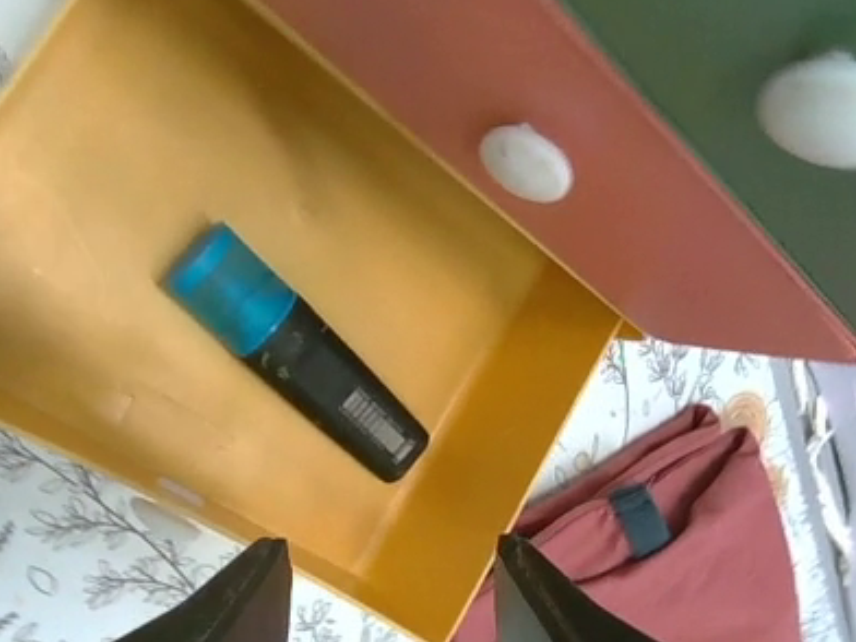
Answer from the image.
the yellow drawer located at [167, 114] left-right relation to gripper: left
TCP approach offset of the yellow drawer located at [167, 114] (mm): 157
